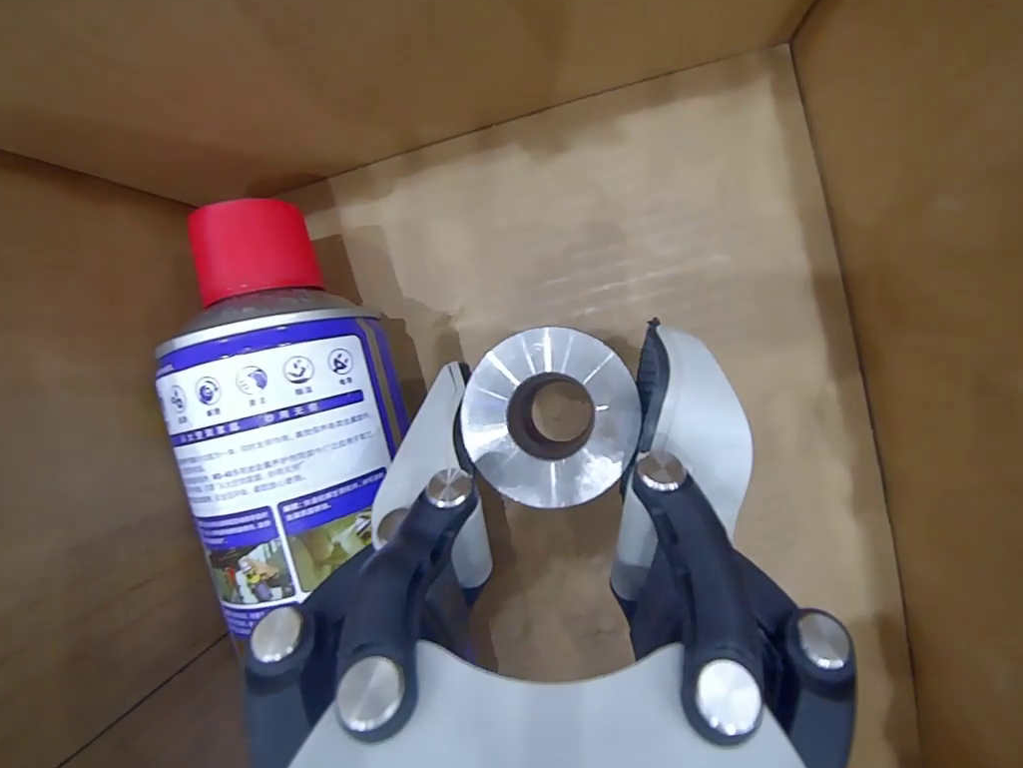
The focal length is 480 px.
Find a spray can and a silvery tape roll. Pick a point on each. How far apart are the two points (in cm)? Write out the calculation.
Spray can: at (278, 390), depth ~ 11.7 cm
Silvery tape roll: at (540, 471), depth ~ 10.9 cm
Gap across the image ~ 6.7 cm
Depth gap = 11.7 - 10.9 = 0.8 cm
Distance = sqrt(gap across the image**2 + depth gap**2) = sqrt(6.7**2 + 0.8**2) = 6.7 cm
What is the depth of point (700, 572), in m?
0.07
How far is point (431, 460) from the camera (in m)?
0.10
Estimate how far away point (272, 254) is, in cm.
13.1
